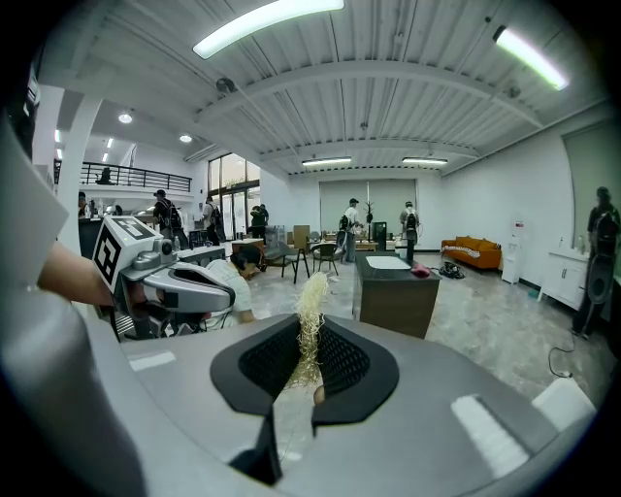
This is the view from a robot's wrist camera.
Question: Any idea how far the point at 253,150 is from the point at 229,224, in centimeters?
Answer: 445.8 cm

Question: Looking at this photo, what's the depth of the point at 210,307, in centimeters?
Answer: 13.7 cm

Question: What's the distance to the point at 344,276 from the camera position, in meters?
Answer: 2.863 m

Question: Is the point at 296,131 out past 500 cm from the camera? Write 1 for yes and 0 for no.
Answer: 0

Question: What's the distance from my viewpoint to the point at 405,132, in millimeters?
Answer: 2265 mm

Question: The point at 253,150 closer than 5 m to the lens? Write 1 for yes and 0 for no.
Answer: 1

